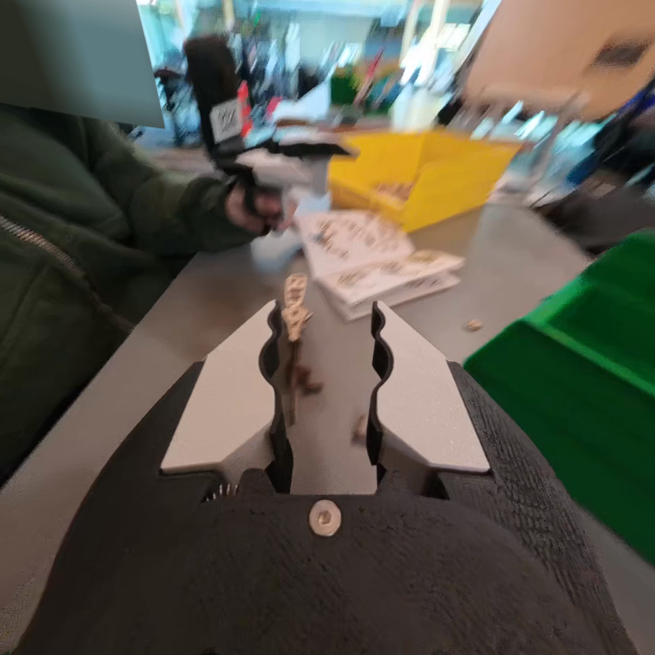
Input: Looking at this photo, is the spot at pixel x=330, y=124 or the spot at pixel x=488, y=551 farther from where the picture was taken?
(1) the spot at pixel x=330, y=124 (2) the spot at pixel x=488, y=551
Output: 1
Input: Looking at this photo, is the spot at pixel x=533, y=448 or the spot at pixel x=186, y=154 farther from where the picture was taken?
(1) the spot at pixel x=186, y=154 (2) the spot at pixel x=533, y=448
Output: 1
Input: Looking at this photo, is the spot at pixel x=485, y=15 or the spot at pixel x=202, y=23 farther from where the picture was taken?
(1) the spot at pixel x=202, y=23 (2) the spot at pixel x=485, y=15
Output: 1
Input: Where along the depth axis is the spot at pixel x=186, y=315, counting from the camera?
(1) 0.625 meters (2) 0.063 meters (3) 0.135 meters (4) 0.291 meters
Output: 4
